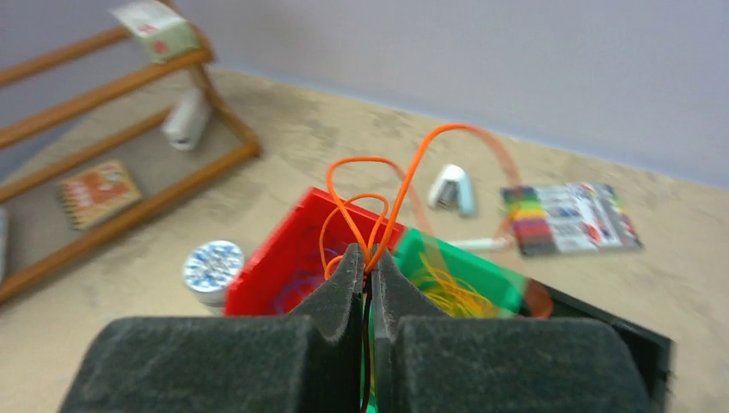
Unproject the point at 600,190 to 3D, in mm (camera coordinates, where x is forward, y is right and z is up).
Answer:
(477, 295, 28)

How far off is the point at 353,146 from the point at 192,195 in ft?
0.79

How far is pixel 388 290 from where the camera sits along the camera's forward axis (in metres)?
0.10

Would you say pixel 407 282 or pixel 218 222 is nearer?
pixel 407 282

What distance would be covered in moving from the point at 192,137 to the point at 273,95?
166 mm

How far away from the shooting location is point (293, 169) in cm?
54.2

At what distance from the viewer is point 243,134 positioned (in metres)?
0.55

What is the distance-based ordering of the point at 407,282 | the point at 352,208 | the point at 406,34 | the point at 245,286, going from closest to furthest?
the point at 407,282
the point at 245,286
the point at 352,208
the point at 406,34

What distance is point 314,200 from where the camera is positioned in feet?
1.35

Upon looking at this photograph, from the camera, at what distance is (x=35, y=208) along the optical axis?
50.5 centimetres

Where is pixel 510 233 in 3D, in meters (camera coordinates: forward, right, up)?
(0.459, 0.171, -0.026)

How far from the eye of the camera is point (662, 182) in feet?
1.62

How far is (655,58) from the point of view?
0.41 metres

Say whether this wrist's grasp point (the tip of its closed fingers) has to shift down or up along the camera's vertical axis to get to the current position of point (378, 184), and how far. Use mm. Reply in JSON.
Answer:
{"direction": "up", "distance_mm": 54}

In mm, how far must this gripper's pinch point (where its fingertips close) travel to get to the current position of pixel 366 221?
240

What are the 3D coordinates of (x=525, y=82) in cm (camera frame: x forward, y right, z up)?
(49.5, 20.6, 17.4)

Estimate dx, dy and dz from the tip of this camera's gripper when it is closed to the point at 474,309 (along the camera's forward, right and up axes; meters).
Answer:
(0.202, 0.099, -0.076)

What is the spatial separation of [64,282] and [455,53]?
0.58 metres

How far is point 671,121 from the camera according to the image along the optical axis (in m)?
0.46

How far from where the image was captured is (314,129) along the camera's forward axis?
59.1 cm

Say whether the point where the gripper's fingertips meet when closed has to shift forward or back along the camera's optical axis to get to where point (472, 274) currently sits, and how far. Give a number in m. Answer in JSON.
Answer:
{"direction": "forward", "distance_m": 0.207}

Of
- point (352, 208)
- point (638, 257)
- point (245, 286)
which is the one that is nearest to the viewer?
point (245, 286)

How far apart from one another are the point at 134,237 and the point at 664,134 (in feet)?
2.29

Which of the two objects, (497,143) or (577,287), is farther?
(497,143)

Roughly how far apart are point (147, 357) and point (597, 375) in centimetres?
3.9

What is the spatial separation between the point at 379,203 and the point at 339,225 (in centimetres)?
9.1

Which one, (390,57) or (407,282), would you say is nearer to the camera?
(407,282)
